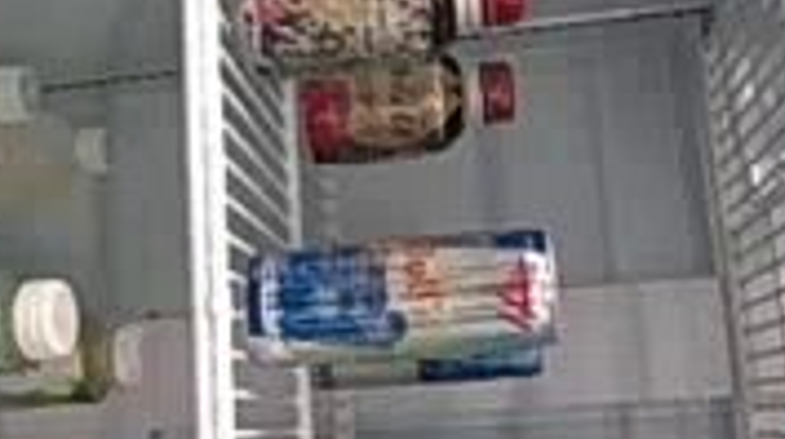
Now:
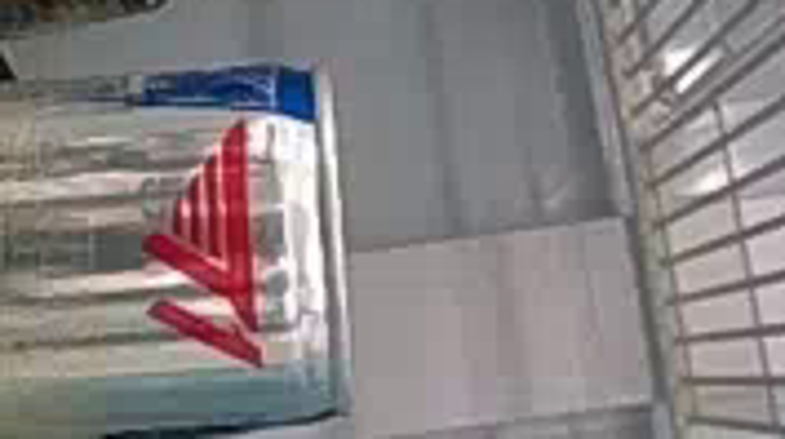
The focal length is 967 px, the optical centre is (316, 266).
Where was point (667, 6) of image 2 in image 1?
[755, 143]
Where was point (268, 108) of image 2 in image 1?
[529, 249]
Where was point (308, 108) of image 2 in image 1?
[548, 245]
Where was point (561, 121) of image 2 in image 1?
[682, 211]
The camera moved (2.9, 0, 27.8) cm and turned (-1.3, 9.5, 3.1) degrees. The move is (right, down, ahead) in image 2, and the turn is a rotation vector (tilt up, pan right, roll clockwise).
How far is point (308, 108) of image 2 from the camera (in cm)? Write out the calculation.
Match in image 1: (548, 245)
Lens distortion: small
With the camera's turn undone = (548, 245) rotated by (1.3, -9.5, -3.1) degrees = (382, 216)
Shift in y = 216 - 108 = 108 px
Pixels from centre = 216 - 266 = -50 px
Depth = (focal length * move down - pixels from centre * move ahead) / shift = (967 * 0 - (-50) * 27.8) / 108 = (0 - (-1390)) / 108 = 1390 / 108 = 12.9 cm
